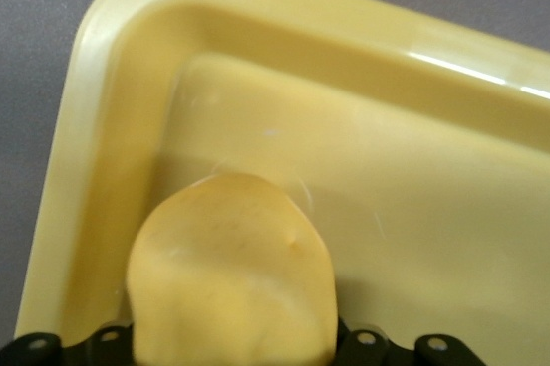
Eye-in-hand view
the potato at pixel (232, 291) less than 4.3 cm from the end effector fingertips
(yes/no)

No.

